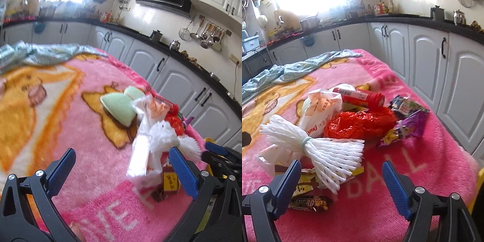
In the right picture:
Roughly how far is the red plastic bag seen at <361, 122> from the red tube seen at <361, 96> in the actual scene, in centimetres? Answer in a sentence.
From the red plastic bag seen at <361, 122> to the red tube seen at <361, 96> it is 5.4 centimetres.
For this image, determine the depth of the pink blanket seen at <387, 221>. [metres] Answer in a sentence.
Relative to the camera, the pink blanket seen at <387, 221> sits at a depth of 0.129 metres.
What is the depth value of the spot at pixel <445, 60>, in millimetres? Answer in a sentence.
Relative to the camera, the spot at pixel <445, 60> sits at a depth of 638 millimetres.
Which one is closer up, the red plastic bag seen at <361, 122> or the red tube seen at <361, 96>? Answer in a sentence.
Of the red plastic bag seen at <361, 122> and the red tube seen at <361, 96>, the camera is closer to the red plastic bag.
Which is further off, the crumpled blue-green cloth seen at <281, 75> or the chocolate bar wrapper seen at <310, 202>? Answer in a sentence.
Comparing the crumpled blue-green cloth seen at <281, 75> with the chocolate bar wrapper seen at <310, 202>, the object at greater depth is the crumpled blue-green cloth.
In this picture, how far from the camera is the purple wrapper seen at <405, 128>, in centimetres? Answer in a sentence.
The purple wrapper seen at <405, 128> sits 19.6 centimetres from the camera.
